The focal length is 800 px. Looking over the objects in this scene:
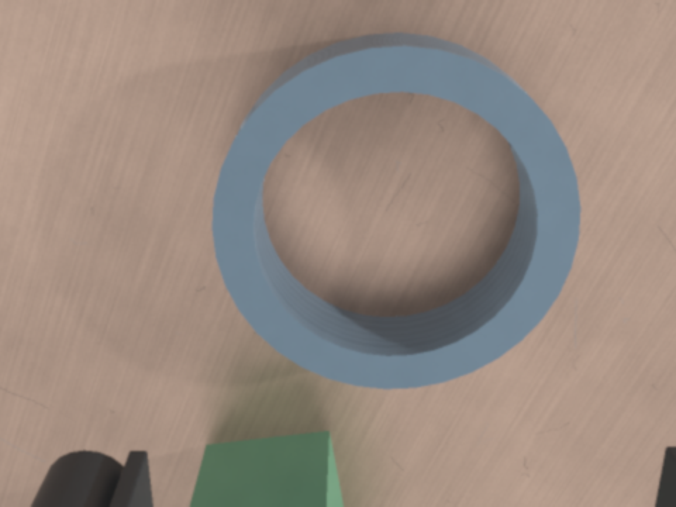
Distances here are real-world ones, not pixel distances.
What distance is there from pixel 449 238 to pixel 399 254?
16 mm

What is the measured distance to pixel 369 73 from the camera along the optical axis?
7.77 inches

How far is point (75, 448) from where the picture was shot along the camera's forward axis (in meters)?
0.273

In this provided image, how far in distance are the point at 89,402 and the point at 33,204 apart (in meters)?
0.071

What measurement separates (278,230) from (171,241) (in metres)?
0.033

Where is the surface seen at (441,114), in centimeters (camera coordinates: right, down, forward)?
(2.9, -3.9, 22.5)

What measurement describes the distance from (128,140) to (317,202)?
5.8 cm

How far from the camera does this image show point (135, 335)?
255 mm

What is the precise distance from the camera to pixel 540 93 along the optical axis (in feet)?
0.731

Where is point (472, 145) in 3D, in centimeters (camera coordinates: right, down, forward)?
(3.9, -3.1, 22.9)

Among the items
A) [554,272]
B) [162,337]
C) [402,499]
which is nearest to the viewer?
[554,272]

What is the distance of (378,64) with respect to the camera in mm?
196

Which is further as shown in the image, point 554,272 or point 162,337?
point 162,337

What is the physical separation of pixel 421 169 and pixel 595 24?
0.198ft

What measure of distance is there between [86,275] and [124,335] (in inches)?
0.93

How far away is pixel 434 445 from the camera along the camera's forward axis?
270 mm

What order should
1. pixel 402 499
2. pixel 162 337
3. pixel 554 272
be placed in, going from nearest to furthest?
pixel 554 272 < pixel 162 337 < pixel 402 499

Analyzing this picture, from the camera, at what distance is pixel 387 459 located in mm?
273

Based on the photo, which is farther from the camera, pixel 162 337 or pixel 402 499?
pixel 402 499

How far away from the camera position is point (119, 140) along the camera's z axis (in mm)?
229

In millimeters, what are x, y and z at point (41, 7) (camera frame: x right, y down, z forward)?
(-81, -67, 215)

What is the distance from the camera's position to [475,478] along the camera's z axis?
27.5cm
